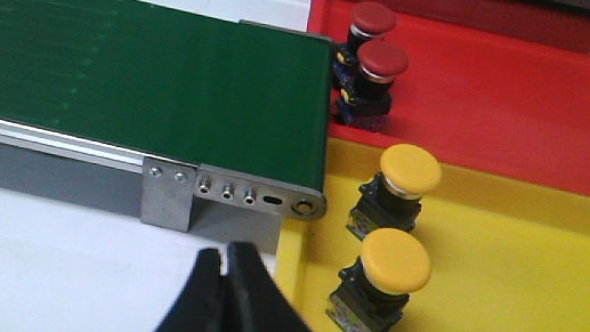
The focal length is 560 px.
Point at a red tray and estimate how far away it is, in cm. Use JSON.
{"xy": [492, 95], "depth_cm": 52.3}
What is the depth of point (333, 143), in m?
0.42
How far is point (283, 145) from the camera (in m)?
0.35
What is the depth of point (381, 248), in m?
0.30
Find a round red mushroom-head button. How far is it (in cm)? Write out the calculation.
Location: (372, 17)
Endpoints: (352, 18), (395, 18)
Span in the image = 395 - 352 = 43 px
True span ≈ 3.5 cm
Distance from the camera = focal length · true span / span in the image = 560 · 3.5 / 43 = 45.6 cm
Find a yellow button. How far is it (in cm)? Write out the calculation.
Location: (395, 262)
Endpoints: (362, 261), (429, 261)
Span in the image = 429 - 362 = 67 px
True span ≈ 3.5 cm
Distance from the camera = focal length · true span / span in the image = 560 · 3.5 / 67 = 29.3 cm
